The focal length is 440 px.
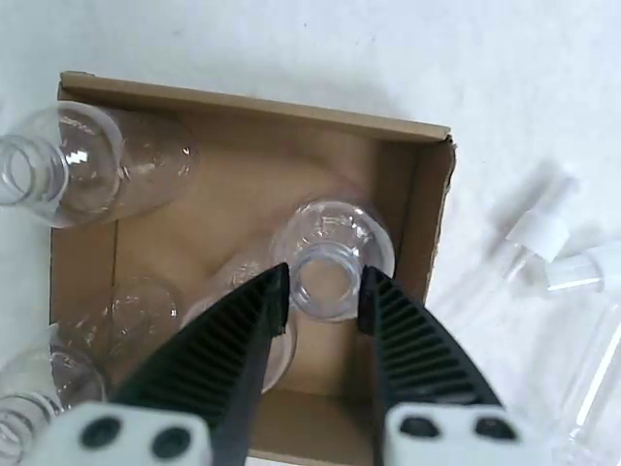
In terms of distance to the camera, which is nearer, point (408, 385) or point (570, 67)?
point (408, 385)

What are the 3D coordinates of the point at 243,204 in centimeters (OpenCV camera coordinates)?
(-4.1, -1.6, 23.4)

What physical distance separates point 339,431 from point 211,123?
0.554 ft

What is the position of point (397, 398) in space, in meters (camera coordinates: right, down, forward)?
(0.015, 0.032, 0.086)

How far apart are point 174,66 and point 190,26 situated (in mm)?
21

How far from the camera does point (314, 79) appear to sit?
222 mm

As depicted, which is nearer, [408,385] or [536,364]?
[408,385]

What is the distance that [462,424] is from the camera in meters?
0.076

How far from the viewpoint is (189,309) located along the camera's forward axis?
0.799 ft

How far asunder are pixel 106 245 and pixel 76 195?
0.279ft

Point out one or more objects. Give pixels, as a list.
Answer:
- bottle (335, 238)

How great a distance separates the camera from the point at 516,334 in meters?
0.237

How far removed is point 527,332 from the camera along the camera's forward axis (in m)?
0.237

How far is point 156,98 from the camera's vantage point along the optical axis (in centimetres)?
17.7

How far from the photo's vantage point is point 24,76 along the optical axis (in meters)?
0.231

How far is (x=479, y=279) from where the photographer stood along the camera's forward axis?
233 mm

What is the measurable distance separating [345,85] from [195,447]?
190mm
